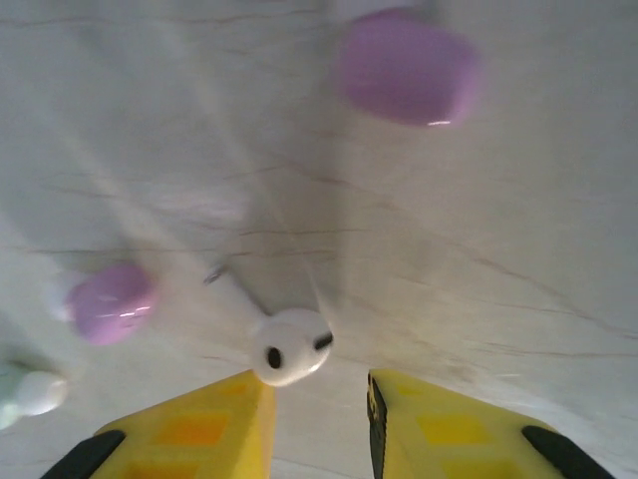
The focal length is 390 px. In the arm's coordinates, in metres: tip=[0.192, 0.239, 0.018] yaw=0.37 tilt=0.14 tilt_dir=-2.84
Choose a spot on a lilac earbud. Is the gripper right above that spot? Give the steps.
Lilac earbud: pixel (110, 301)
Spot straight below the gripper: (325, 363)
Offset right in the image ≈ -0.047 m
Offset up in the image ≈ 0.023 m
Image right, in the arm's axes = (cos(yaw), sin(yaw)) = (cos(0.37), sin(0.37)) = (0.932, 0.362)
Image up, in the arm's axes = (-sin(yaw), cos(yaw)) = (-0.362, 0.932)
Move = offset right · image right + offset up · image up = -0.047 · (0.932, 0.362) + 0.023 · (-0.362, 0.932) = (-0.052, 0.004) m
Goal = tip + move = (0.192, 0.239) + (-0.052, 0.004) = (0.140, 0.243) m
Length of the move = √((-0.052)² + 0.004²) = 0.052 m
Lined up (within 0.02 m)? 0.052 ≥ 0.02, so no
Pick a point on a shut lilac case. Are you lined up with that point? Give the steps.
Shut lilac case: pixel (405, 65)
Spot straight below the gripper: (325, 363)
Offset right in the image ≈ 0.014 m
Offset up in the image ≈ 0.071 m
Image right, in the arm's axes = (cos(yaw), sin(yaw)) = (cos(0.37), sin(0.37)) = (0.932, 0.362)
Image up, in the arm's axes = (-sin(yaw), cos(yaw)) = (-0.362, 0.932)
Move = offset right · image right + offset up · image up = 0.014 · (0.932, 0.362) + 0.071 · (-0.362, 0.932) = (-0.013, 0.071) m
Goal = tip + move = (0.192, 0.239) + (-0.013, 0.071) = (0.179, 0.310) m
Length of the move = √((-0.013)² + 0.071²) = 0.072 m
Lined up (within 0.02 m)? 0.072 ≥ 0.02, so no
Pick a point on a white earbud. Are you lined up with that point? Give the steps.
White earbud: pixel (290, 346)
Spot straight below the gripper: (325, 363)
Offset right in the image ≈ -0.006 m
Offset up in the image ≈ 0.014 m
Image right, in the arm's axes = (cos(yaw), sin(yaw)) = (cos(0.37), sin(0.37)) = (0.932, 0.362)
Image up, in the arm's axes = (-sin(yaw), cos(yaw)) = (-0.362, 0.932)
Move = offset right · image right + offset up · image up = -0.006 · (0.932, 0.362) + 0.014 · (-0.362, 0.932) = (-0.011, 0.011) m
Goal = tip + move = (0.192, 0.239) + (-0.011, 0.011) = (0.181, 0.250) m
Length of the move = √((-0.011)² + 0.011²) = 0.016 m
Lined up (within 0.02 m)? 0.016 < 0.02, so yes
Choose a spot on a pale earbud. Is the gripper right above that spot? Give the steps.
Pale earbud: pixel (35, 392)
Spot straight below the gripper: (325, 363)
Offset right in the image ≈ -0.084 m
Offset up in the image ≈ -0.015 m
Image right, in the arm's axes = (cos(yaw), sin(yaw)) = (cos(0.37), sin(0.37)) = (0.932, 0.362)
Image up, in the arm's axes = (-sin(yaw), cos(yaw)) = (-0.362, 0.932)
Move = offset right · image right + offset up · image up = -0.084 · (0.932, 0.362) + (-0.015) · (-0.362, 0.932) = (-0.073, -0.044) m
Goal = tip + move = (0.192, 0.239) + (-0.073, -0.044) = (0.119, 0.195) m
Length of the move = √((-0.073)² + (-0.044)²) = 0.085 m
Lined up (within 0.02 m)? 0.085 ≥ 0.02, so no
